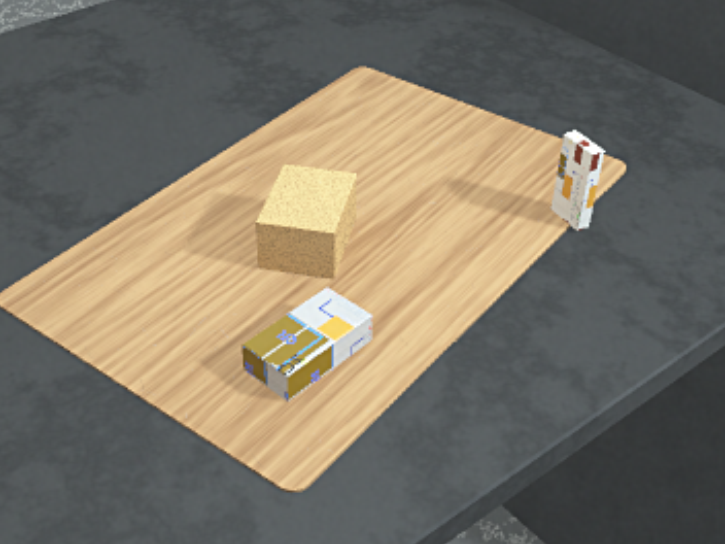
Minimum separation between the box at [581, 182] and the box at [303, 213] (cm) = 15.7 cm
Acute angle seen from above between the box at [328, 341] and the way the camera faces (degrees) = 41°
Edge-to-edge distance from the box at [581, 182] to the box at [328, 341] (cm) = 20.6 cm
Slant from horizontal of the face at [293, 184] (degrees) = 0°
